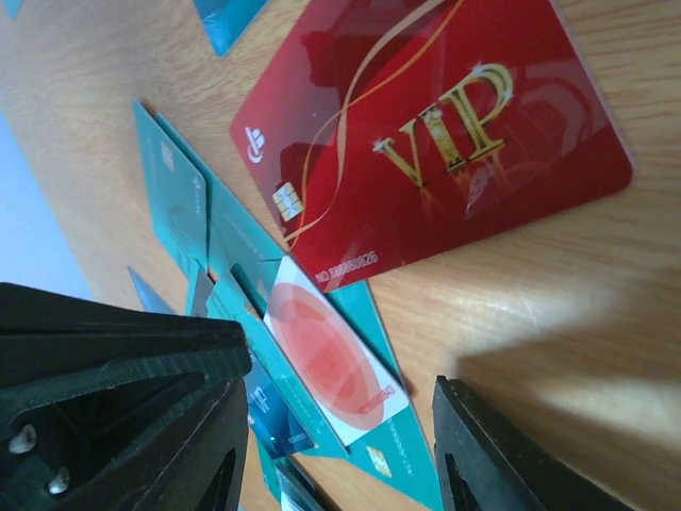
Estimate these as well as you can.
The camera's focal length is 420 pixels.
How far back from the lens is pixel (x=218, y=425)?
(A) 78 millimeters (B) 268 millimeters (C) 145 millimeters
A
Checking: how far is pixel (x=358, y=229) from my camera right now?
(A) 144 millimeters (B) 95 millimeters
B
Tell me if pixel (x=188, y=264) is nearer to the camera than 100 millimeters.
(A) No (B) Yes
A
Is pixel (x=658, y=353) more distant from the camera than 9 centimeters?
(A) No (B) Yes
A
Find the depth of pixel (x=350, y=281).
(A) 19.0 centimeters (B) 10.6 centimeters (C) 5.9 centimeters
B
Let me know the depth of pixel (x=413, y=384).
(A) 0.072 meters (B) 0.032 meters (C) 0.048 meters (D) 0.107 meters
D
